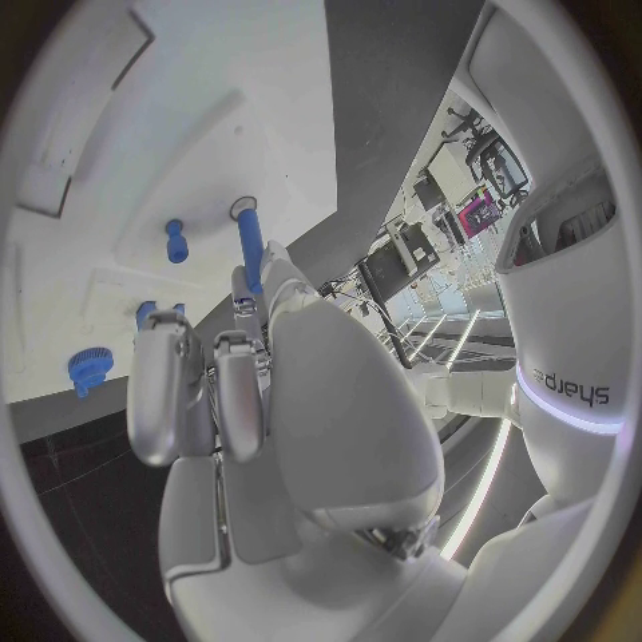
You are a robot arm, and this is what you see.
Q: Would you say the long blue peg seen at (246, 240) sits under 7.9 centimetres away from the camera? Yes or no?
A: no
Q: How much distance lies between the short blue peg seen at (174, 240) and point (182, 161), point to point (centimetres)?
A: Best guess: 3.8 centimetres.
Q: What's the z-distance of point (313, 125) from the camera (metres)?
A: Depth: 0.094 metres.
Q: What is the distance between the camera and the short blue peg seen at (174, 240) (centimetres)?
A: It's 8.4 centimetres away.
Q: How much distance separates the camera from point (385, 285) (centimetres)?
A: It's 129.3 centimetres away.
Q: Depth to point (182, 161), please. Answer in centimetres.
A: The depth is 6.4 centimetres.
